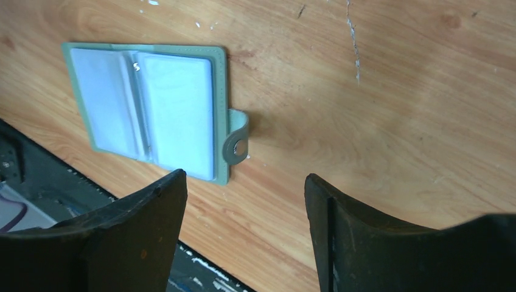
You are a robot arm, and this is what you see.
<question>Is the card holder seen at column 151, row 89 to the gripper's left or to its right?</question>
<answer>Left, no doubt.</answer>
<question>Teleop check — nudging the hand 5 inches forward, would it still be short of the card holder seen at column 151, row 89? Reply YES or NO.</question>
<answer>NO</answer>
